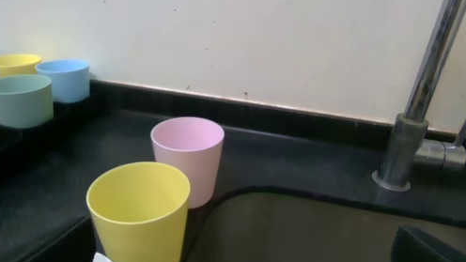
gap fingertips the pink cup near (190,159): 20.8 centimeters.
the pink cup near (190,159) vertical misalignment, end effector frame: 9.2 centimeters down.
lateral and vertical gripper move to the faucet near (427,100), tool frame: 20.5 centimeters right, 6.4 centimeters down.
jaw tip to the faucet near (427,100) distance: 33.8 centimeters.
